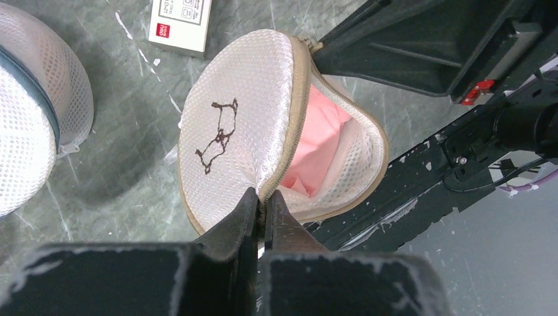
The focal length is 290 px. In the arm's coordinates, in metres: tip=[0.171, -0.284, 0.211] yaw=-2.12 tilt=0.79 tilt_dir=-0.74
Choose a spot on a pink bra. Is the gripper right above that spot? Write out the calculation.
Pink bra: at (322, 145)
Where the gripper would land: (243, 155)
Offset right in the picture ≈ 0.043 m
Offset up in the picture ≈ 0.022 m
Picture right, in the arm's axes = (cos(yaw), sin(yaw)) = (cos(-2.12), sin(-2.12)) = (-0.522, -0.853)
Picture up, in the arm's axes = (-sin(yaw), cos(yaw)) = (0.853, -0.522)
Move = offset right × picture right + offset up × picture up = 0.043 × (-0.522, -0.853) + 0.022 × (0.853, -0.522) = (-0.004, -0.048) m
Goal = tip + move = (0.171, -0.284) + (-0.004, -0.048) = (0.167, -0.332) m
Distance to move = √((-0.004)² + (-0.048)²) = 0.048 m
Lined up (within 0.02 m)? 0.048 ≥ 0.02, so no
